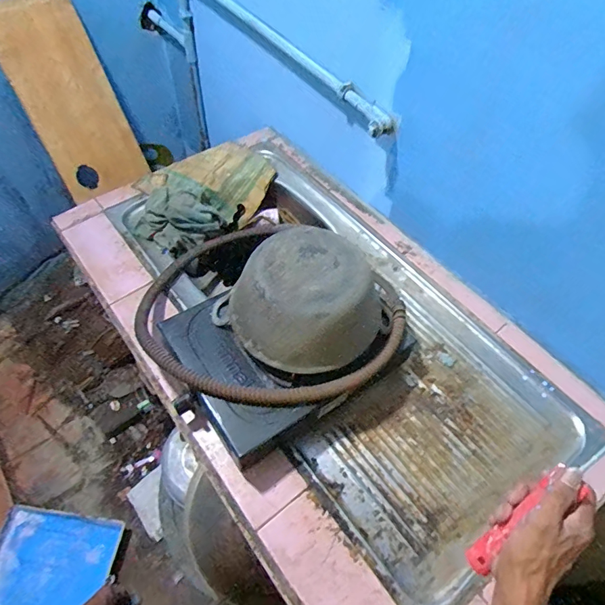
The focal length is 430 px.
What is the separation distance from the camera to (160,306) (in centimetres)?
84.4

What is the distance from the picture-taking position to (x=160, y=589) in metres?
1.273

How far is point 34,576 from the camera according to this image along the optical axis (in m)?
1.267

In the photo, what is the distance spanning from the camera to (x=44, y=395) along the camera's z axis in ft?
5.343

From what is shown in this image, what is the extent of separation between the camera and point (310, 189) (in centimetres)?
108.1

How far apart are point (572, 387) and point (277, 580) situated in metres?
0.595

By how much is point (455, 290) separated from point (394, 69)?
17.41 inches

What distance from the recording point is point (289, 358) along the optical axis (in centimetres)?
63.2

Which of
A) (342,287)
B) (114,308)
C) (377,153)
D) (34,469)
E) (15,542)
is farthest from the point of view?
(34,469)

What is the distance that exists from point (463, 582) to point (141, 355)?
633 mm

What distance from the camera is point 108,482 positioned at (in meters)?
1.457

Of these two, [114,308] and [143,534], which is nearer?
[114,308]

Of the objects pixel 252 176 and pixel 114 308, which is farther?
pixel 252 176

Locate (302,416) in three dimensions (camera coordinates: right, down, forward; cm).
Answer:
(0.1, 17.1, 65.0)

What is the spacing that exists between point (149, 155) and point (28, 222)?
0.503 m

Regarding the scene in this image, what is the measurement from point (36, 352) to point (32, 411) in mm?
244

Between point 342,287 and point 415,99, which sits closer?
point 342,287

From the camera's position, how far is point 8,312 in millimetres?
1817

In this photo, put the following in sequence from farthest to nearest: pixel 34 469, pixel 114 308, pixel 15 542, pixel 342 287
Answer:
pixel 34 469 > pixel 15 542 > pixel 114 308 > pixel 342 287

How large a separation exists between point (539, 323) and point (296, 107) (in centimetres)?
103.3

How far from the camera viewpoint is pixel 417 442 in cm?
72.9

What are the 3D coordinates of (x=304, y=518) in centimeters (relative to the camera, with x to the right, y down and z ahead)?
(0.4, 32.2, 64.6)

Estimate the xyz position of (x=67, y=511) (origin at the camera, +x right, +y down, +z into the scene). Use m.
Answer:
(-0.742, 0.661, 1.371)
